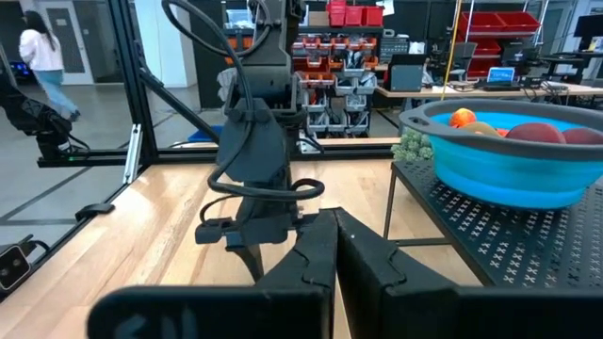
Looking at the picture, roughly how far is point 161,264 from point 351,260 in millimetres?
438

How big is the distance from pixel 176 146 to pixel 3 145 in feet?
13.20

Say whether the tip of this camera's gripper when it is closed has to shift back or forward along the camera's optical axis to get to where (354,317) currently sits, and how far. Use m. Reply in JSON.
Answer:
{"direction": "back", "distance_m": 0.030}

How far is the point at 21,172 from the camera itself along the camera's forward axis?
277.9cm

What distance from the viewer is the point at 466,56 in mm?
3566

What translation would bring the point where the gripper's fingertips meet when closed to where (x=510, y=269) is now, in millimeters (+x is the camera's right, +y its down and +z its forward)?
(147, 55, 120)

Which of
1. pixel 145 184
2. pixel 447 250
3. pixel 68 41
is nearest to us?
pixel 447 250

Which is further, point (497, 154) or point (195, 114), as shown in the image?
point (195, 114)

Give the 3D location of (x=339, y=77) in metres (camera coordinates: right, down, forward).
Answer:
(0.289, -0.747, 2.399)

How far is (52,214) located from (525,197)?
2.72 metres

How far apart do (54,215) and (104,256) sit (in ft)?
7.26

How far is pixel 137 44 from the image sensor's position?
70.1cm

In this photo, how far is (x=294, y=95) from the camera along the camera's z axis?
1.125 ft

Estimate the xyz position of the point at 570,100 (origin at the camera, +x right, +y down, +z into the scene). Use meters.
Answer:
(2.335, -0.632, 2.637)

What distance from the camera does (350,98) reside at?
7.930 ft

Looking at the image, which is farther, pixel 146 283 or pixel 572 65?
pixel 572 65

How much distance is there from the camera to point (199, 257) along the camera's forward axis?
0.45 metres

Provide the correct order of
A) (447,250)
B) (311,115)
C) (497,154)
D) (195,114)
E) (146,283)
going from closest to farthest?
(497,154) → (146,283) → (447,250) → (195,114) → (311,115)

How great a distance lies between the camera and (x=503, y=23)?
13.855 ft

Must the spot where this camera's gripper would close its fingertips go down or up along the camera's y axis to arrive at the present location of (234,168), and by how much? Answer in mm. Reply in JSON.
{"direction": "up", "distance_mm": 23}

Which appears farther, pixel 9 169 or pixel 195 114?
pixel 9 169

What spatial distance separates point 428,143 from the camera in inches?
21.63

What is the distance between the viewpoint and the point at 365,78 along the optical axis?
236.8 centimetres

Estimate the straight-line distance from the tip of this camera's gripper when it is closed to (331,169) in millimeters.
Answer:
649

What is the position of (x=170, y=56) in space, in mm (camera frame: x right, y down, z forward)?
(-2122, -1849, 4846)

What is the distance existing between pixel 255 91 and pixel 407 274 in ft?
0.99

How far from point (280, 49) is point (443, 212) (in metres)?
0.26
